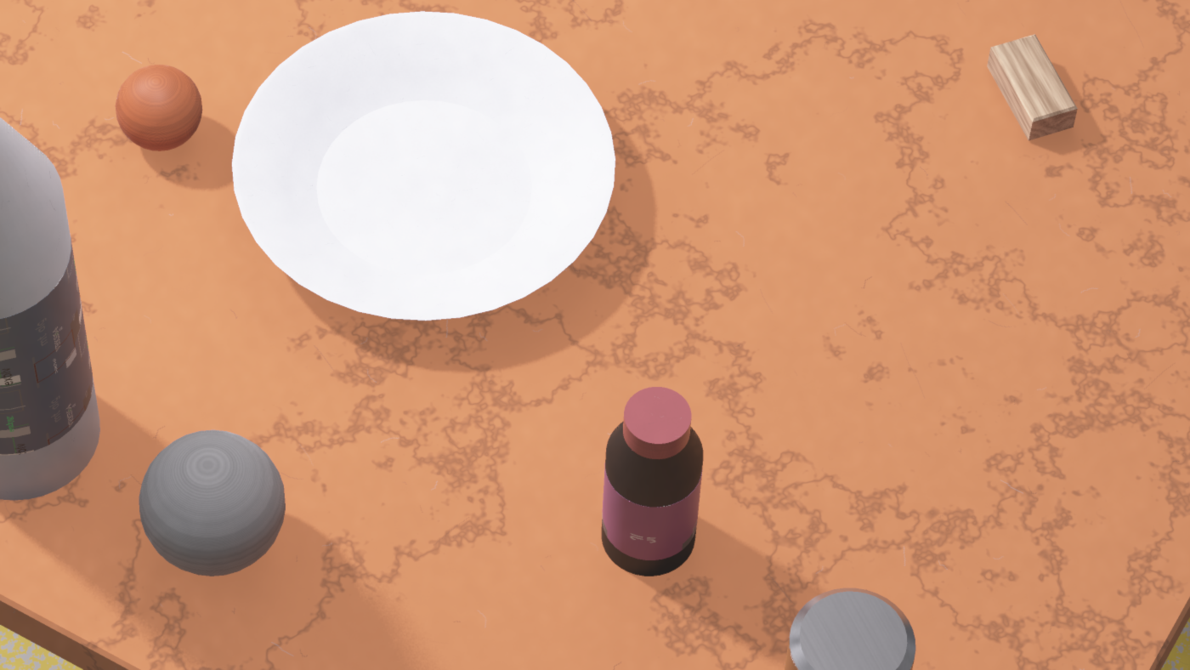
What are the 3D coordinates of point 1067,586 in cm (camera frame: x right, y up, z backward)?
(21.9, -11.7, -169.2)

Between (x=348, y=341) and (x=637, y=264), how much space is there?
0.486 ft

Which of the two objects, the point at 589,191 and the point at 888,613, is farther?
the point at 589,191

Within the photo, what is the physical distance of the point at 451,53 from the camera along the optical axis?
1.84 metres

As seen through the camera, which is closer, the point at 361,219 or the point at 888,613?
the point at 888,613

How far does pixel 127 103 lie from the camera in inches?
70.37

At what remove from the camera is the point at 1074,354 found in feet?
5.79

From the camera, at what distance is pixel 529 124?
5.975 ft

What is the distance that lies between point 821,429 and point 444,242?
8.23 inches

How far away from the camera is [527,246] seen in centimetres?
177.9

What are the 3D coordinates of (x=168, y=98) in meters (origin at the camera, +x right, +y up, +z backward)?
(-0.209, 0.116, -1.784)

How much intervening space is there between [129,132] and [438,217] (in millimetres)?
157

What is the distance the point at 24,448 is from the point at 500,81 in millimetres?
324

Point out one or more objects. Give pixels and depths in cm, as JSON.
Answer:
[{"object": "block", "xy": [1032, 87], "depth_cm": 183.1}]

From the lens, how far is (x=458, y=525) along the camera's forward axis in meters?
1.70

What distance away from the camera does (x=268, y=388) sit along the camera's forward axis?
1.74 m

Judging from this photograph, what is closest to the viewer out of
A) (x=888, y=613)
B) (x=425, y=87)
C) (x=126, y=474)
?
(x=888, y=613)

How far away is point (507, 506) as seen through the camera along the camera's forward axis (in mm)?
1707
